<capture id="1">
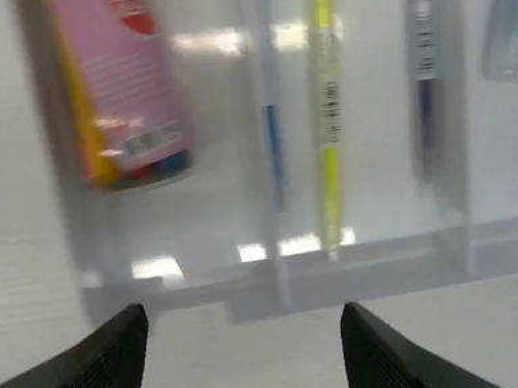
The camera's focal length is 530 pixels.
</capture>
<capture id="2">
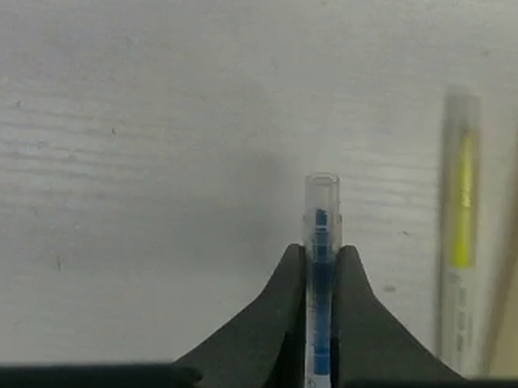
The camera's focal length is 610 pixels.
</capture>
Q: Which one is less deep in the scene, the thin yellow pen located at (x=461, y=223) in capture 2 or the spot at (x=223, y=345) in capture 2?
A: spot at (x=223, y=345) in capture 2
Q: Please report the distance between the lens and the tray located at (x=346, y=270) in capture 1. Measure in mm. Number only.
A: 247
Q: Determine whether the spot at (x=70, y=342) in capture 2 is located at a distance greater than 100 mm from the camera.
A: Yes
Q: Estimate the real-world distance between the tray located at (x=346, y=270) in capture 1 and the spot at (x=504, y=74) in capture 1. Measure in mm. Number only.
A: 110
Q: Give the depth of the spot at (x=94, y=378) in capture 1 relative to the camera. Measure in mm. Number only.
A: 94
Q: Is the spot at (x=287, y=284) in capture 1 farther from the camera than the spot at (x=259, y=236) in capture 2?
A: Yes
